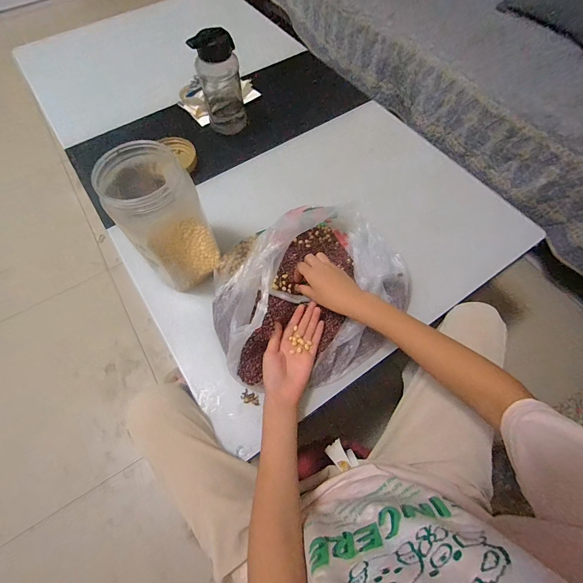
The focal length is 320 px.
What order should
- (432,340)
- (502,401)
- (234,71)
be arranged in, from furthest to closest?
(234,71), (432,340), (502,401)

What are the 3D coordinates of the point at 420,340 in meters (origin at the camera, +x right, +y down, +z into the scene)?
(0.164, 0.062, 0.403)

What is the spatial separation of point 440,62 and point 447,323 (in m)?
0.820

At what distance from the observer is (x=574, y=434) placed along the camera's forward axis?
0.280 metres

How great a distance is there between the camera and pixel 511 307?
106.9 cm

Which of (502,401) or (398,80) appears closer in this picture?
(502,401)

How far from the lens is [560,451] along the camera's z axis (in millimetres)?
276

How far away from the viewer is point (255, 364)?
19.36 inches

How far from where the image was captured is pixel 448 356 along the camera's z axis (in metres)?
0.387

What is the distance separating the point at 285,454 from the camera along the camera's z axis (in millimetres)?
397

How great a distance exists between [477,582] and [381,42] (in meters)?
1.288

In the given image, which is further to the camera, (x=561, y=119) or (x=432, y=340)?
(x=561, y=119)

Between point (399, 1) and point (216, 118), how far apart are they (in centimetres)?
81.3

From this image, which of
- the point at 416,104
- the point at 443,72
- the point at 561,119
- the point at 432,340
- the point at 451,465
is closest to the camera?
the point at 432,340

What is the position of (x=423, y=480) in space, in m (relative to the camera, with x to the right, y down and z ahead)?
(0.178, 0.255, 0.427)

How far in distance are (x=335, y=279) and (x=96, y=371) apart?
80.4 cm

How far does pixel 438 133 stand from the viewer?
3.298ft

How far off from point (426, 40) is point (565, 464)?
44.11 inches

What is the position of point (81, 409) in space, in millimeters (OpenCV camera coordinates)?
(-560, 315, 847)

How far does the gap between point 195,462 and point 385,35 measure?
1.246 m

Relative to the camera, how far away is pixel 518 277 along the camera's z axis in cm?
107.8

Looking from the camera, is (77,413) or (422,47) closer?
(77,413)

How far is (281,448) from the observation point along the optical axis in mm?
401
